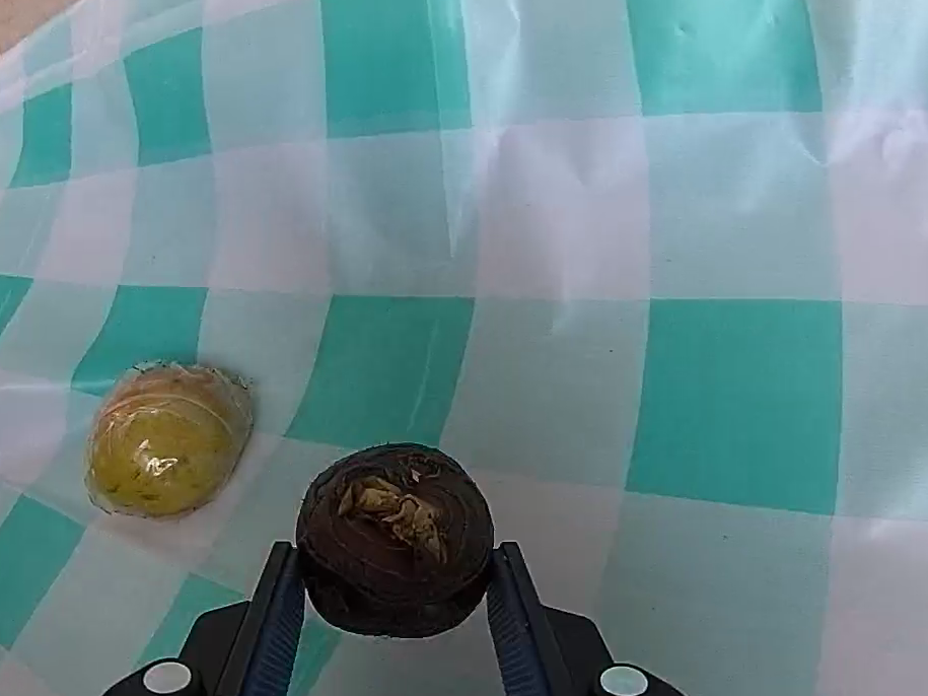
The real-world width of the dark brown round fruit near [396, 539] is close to 1.5 inches.
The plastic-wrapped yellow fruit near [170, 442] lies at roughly 7.5 inches from the camera.
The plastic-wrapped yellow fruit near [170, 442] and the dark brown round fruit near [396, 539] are 4.2 inches apart.
